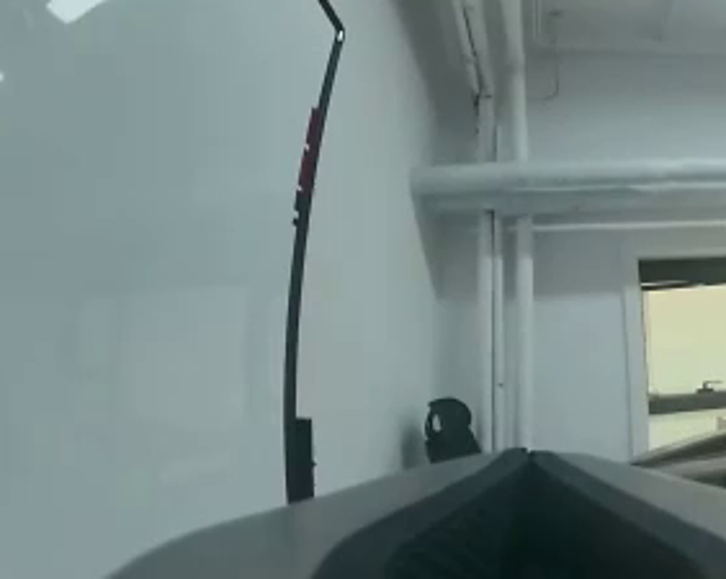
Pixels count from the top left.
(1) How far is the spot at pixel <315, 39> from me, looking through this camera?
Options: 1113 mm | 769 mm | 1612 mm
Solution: 1113 mm
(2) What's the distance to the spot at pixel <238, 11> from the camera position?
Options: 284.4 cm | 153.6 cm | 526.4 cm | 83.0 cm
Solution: 83.0 cm
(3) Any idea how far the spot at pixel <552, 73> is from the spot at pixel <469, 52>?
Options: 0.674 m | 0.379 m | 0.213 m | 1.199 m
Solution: 0.674 m
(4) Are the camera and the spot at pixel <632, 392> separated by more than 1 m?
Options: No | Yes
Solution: Yes
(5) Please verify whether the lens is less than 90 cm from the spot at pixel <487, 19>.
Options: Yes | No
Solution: No
